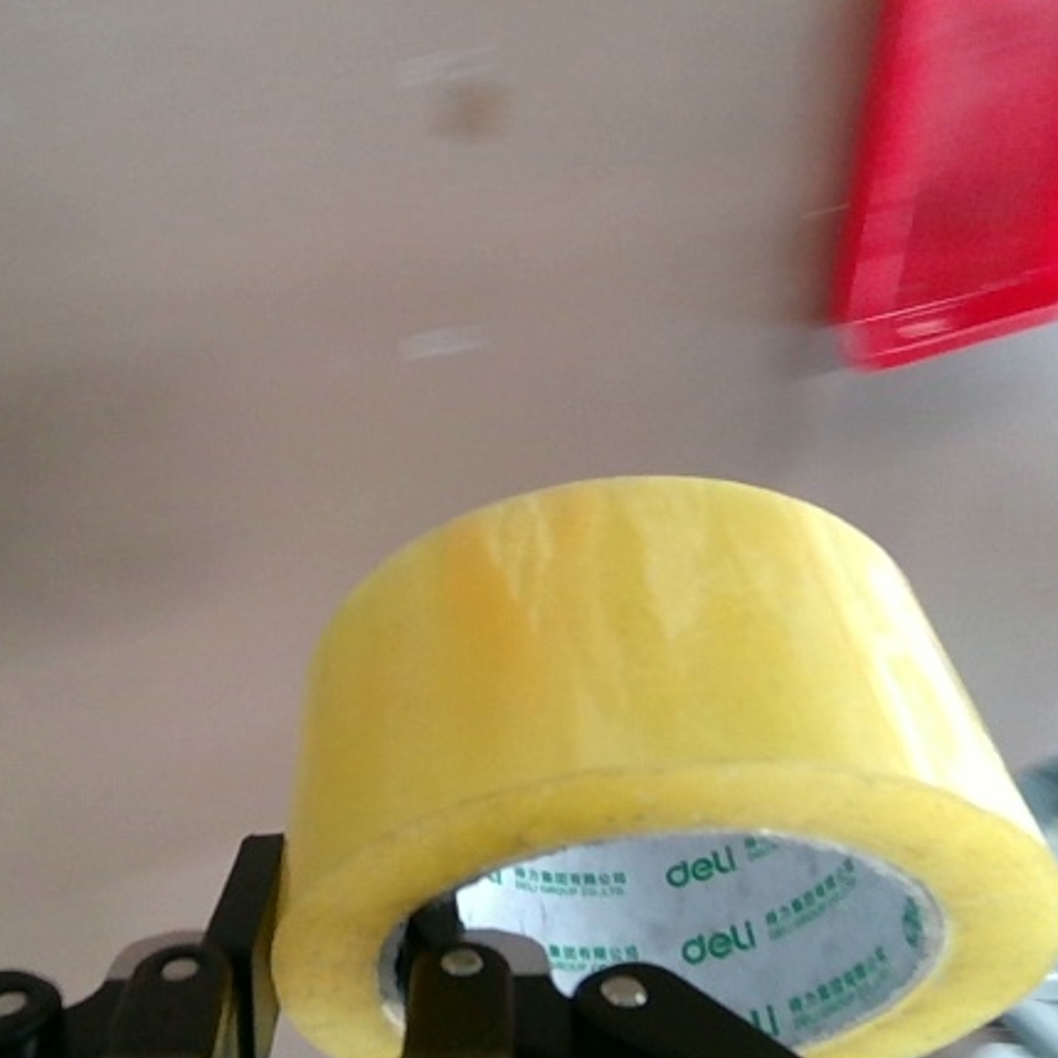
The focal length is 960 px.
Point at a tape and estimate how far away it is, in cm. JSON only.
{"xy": [654, 716], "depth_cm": 9.9}
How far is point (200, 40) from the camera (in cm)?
37.5
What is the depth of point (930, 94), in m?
0.548
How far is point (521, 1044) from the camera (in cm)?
10.7
